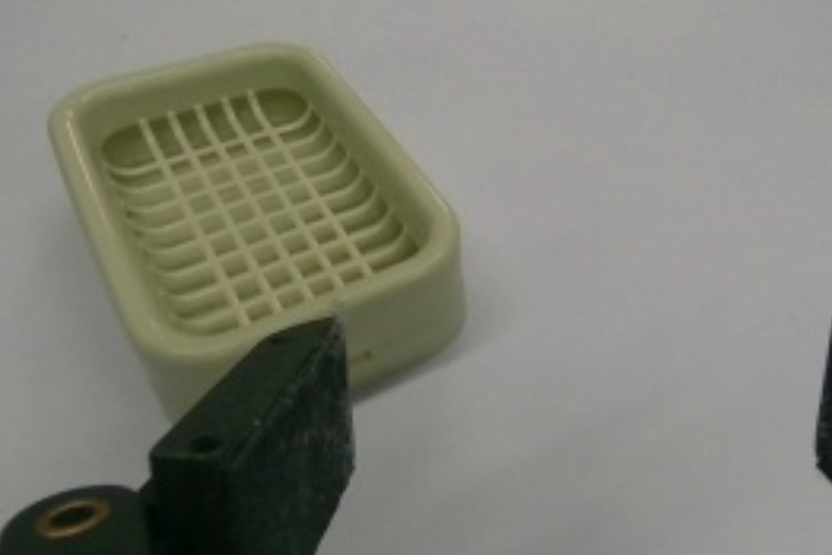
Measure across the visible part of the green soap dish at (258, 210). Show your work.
Real span ~ 8.3 cm
Edges: (110, 285), (411, 158)
Span in the image = sqrt((411 - 110)**2 + (285 - 158)**2) = 327 px
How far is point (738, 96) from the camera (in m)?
0.290
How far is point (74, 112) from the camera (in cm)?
19.9
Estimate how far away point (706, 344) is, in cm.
20.2
